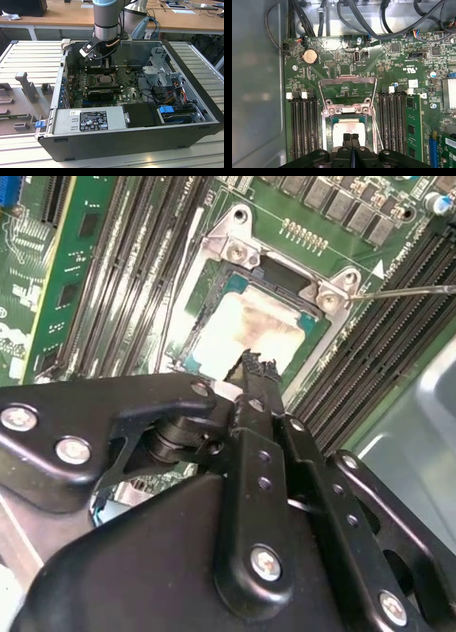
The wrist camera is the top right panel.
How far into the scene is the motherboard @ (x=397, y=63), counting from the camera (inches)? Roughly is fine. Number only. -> 8
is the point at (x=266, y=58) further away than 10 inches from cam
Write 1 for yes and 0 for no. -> 0
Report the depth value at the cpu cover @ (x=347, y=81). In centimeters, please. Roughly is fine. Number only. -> 20
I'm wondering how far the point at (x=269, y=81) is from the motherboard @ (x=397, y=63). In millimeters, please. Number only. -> 171
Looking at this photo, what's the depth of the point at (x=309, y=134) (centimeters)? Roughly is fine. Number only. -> 19
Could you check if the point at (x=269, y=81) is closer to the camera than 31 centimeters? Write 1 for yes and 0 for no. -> 1
